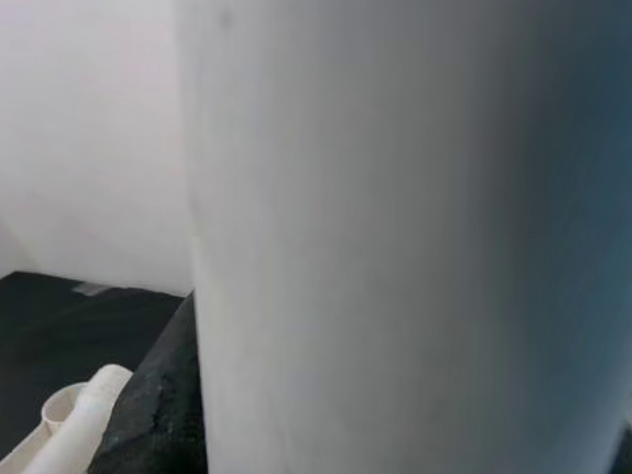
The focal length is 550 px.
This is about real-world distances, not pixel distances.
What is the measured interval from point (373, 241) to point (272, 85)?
0.017 metres

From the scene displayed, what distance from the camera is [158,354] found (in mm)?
75

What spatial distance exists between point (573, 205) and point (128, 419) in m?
0.055

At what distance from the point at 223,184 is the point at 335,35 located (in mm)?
18

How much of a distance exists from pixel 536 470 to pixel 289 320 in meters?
0.032

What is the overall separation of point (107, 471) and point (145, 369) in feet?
0.046

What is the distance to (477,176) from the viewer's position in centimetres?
4.8

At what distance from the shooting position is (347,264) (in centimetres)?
5.2

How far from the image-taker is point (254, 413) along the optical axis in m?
0.061

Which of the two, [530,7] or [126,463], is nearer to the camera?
[530,7]

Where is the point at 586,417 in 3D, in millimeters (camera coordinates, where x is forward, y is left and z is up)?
(62, -30, -20)

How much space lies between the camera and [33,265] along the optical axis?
33.29 inches

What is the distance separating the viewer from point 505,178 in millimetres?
48

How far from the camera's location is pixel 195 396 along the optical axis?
0.225 feet

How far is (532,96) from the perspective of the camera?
4.6 centimetres

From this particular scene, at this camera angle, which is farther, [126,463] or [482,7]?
[126,463]

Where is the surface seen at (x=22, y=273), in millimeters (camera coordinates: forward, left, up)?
(884, 478, -59)

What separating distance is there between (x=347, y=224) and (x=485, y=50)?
0.061 feet

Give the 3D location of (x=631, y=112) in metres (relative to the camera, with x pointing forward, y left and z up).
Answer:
(0.048, -0.027, 0.011)

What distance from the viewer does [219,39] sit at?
0.050 meters
